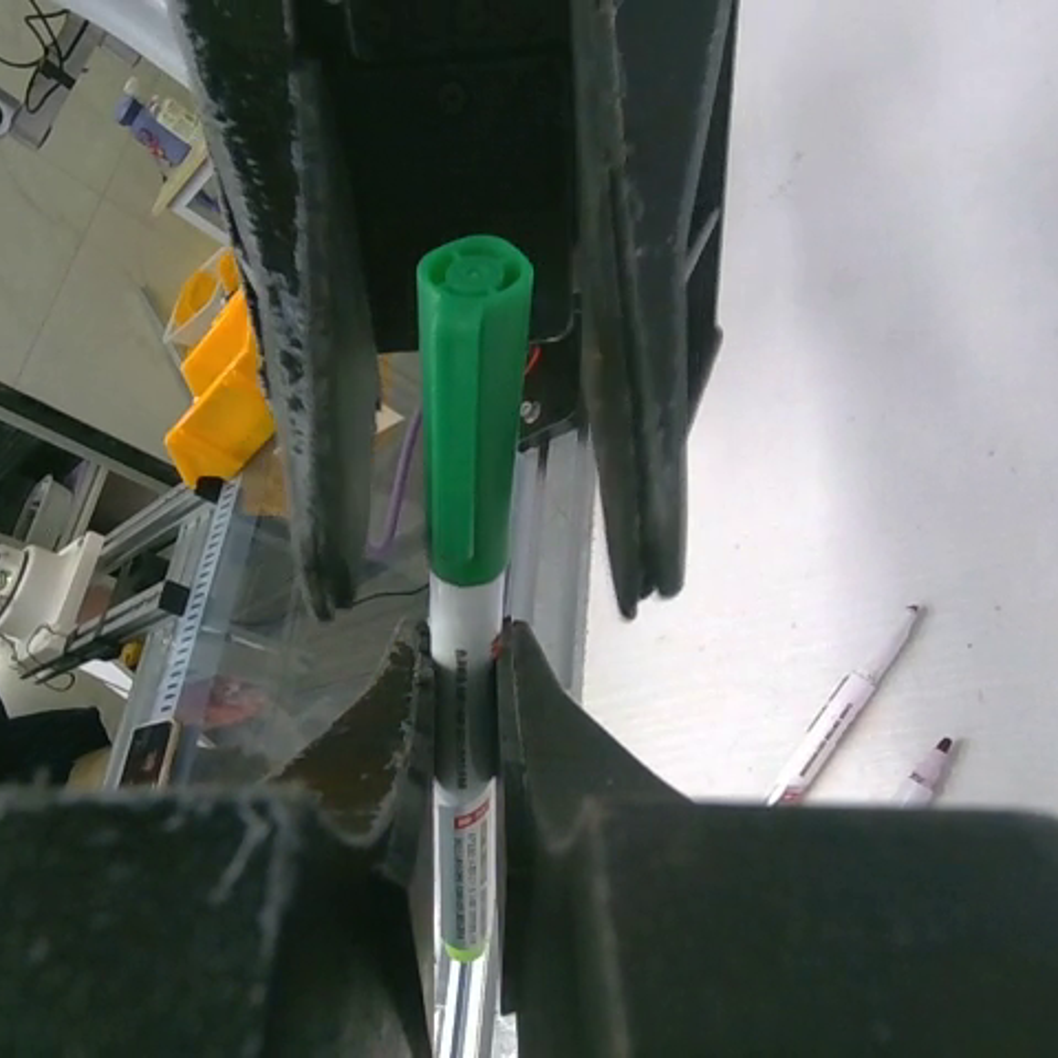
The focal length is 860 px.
How wide must the gripper open to fit around the green cap at pixel (472, 281) in cm? Format: JSON
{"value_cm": 1.1}

Depth estimate for the pen at pixel (856, 688), please. In cm, please. Format: JSON
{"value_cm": 29.7}

The green cap at pixel (472, 281): how long in cm? Format: JSON
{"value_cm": 4.4}

